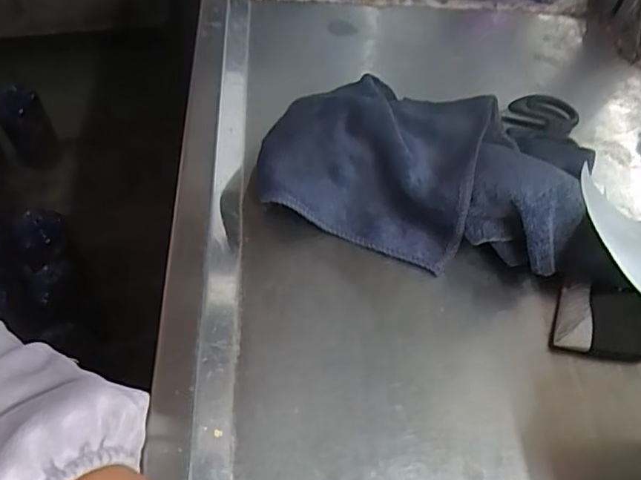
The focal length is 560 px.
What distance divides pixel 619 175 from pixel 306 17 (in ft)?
1.003

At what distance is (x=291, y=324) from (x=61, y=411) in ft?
0.454

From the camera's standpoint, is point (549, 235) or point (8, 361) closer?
point (8, 361)

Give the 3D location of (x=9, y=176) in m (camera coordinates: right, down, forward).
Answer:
(-0.627, -0.128, 1.096)

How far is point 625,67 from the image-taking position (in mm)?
515

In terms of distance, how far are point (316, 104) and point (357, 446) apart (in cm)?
21.8

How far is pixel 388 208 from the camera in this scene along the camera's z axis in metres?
0.371

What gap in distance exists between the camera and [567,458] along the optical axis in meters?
0.306

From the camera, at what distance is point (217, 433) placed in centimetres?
28.9

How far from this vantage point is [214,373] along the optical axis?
30.5 cm

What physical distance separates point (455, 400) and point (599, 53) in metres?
0.388

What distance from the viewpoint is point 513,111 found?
45.2 centimetres

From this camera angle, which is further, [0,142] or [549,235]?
[0,142]

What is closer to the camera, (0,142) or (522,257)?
(522,257)

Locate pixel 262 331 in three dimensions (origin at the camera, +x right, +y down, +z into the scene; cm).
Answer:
(-3.4, 5.3, 32.3)

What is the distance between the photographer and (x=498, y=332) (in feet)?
1.127

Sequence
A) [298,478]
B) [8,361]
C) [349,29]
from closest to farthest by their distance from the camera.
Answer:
[8,361] < [298,478] < [349,29]

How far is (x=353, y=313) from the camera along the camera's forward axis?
1.106 ft

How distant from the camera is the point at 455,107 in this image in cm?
39.2

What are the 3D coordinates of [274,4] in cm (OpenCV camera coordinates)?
(-4.2, -22.0, 51.3)

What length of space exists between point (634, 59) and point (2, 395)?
555 millimetres

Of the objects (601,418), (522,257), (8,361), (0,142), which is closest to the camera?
(8,361)

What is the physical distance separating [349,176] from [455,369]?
13.7 cm
